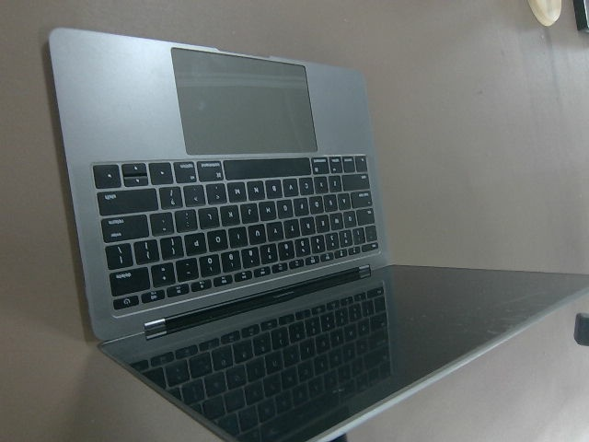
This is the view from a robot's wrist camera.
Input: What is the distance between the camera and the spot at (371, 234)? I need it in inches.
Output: 17.9 in
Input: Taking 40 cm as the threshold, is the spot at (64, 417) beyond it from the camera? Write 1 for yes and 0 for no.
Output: 0
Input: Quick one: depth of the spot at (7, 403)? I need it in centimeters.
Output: 26.1 cm
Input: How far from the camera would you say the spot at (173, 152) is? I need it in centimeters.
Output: 32.8 cm
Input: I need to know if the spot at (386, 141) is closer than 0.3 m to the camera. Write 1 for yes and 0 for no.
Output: 0
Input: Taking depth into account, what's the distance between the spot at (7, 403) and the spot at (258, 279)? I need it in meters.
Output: 0.190 m
